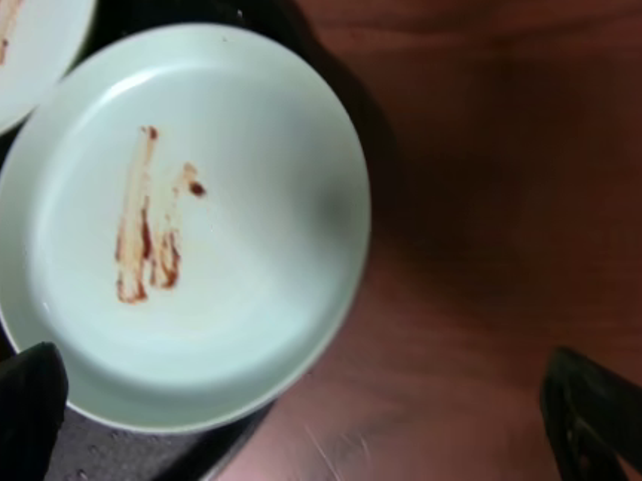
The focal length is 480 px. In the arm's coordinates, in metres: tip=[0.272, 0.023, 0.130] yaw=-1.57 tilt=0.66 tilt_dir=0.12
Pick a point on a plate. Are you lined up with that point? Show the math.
Plate: pixel (180, 221)
Where the gripper would land if it went straight down: (318, 356)
Offset right in the picture ≈ -0.065 m
Offset up in the picture ≈ 0.058 m
Picture right, in the arm's axes = (cos(yaw), sin(yaw)) = (cos(-1.57), sin(-1.57)) = (0.001, -1.000)
Picture up, in the arm's axes = (-sin(yaw), cos(yaw)) = (1.000, 0.001)
Move = offset right × picture right + offset up × picture up = -0.065 × (0.001, -1.000) + 0.058 × (1.000, 0.001) = (0.058, 0.065) m
Target = tip + move = (0.272, 0.023) + (0.058, 0.065) = (0.330, 0.088) m
Distance to move = √(0.058² + 0.065²) = 0.087 m
Lined up (within 0.02 m)? 0.087 ≥ 0.02, so no
